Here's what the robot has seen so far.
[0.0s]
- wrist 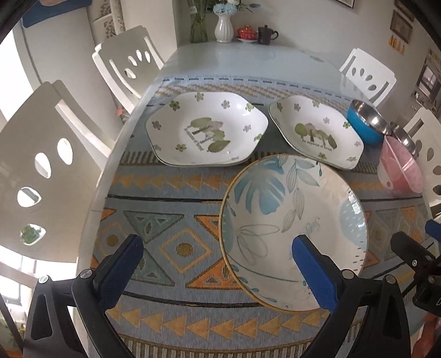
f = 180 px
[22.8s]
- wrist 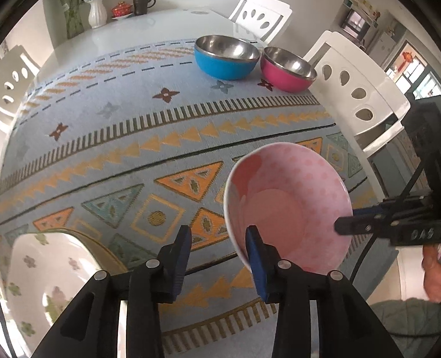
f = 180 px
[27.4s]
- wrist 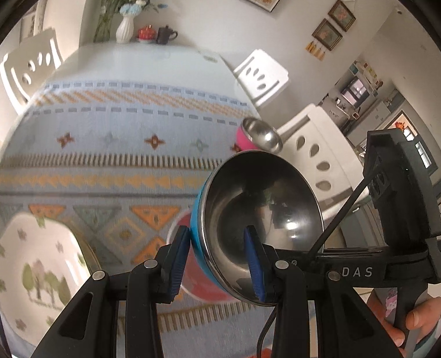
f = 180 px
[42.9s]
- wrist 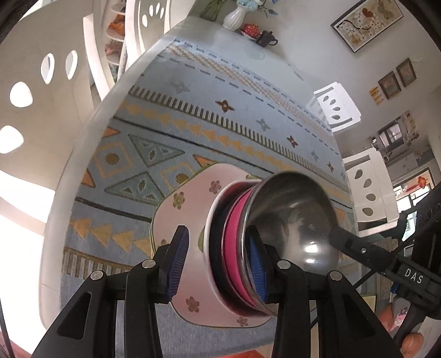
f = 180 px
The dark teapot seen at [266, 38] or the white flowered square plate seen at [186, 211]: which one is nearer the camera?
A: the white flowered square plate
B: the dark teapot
A

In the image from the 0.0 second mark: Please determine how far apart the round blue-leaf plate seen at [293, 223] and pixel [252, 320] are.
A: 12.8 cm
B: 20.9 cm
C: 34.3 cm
A

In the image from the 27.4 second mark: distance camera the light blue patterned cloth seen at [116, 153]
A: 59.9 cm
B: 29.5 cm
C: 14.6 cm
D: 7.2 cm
B

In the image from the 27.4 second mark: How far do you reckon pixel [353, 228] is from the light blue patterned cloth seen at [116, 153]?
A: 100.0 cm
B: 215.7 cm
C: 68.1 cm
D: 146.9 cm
B

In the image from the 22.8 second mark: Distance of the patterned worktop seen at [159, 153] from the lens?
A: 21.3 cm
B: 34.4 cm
A

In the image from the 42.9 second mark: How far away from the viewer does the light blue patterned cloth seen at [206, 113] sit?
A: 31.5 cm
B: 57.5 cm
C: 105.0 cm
A

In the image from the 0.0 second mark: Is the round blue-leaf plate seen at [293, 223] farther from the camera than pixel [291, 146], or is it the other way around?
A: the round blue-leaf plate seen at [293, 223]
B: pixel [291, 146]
B

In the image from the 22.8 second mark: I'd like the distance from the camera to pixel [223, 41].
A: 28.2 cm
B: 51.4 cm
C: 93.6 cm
A

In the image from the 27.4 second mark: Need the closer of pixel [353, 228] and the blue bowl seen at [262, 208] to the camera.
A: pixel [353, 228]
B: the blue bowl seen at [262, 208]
B

